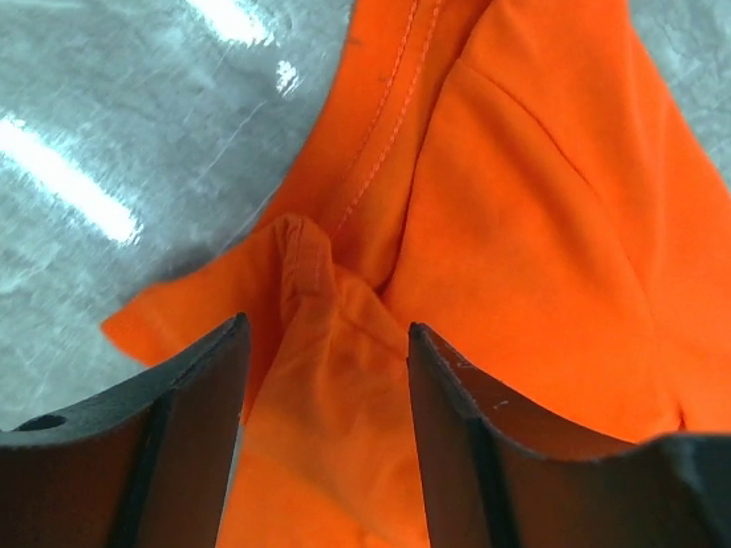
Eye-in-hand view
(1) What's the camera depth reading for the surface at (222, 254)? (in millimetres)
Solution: 190 mm
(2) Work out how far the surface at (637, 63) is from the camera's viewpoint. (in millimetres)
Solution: 194 mm
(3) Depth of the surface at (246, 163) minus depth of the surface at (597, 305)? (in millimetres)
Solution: -47 mm
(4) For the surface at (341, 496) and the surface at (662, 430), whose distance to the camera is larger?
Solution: the surface at (662, 430)
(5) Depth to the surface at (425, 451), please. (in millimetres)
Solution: 120 mm
